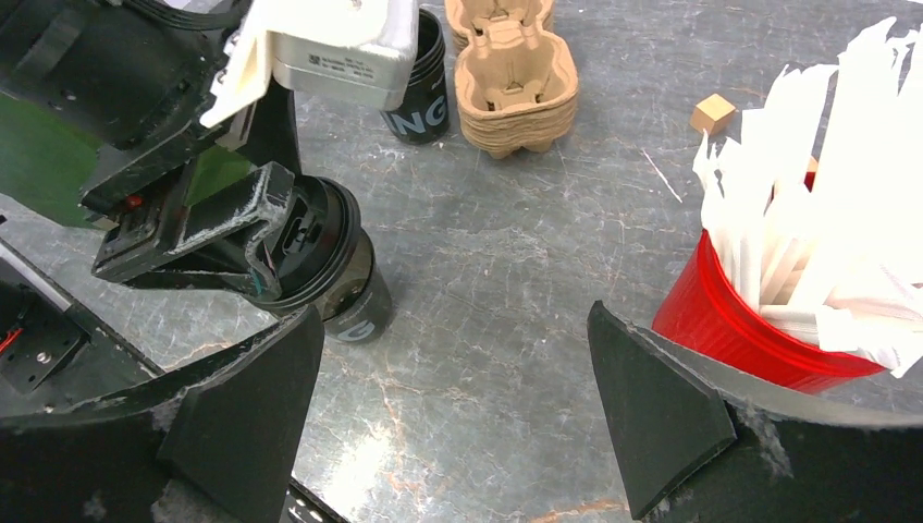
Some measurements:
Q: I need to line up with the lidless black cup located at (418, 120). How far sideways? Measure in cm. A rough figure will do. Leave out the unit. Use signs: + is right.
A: -4
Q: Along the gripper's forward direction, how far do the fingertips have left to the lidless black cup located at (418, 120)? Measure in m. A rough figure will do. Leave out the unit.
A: 0.31
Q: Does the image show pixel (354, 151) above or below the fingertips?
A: above
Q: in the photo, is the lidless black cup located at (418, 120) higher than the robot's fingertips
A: yes
